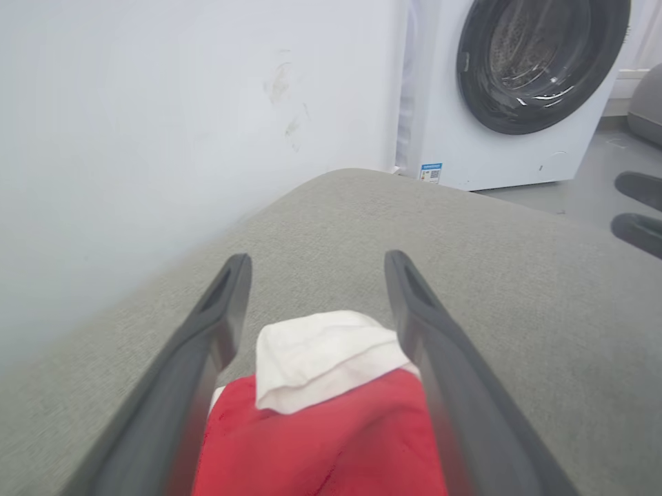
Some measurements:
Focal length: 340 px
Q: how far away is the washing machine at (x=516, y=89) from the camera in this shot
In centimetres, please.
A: Looks like 84.0 cm.
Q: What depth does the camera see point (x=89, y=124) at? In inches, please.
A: It's about 15.5 in away.
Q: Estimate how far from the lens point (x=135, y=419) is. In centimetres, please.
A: It's roughly 5.8 cm from the lens.
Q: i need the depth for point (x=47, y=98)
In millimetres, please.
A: 354 mm or so.
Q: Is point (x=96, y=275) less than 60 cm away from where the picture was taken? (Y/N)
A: Y
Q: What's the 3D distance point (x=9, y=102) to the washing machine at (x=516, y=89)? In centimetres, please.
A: It's about 99.1 cm.
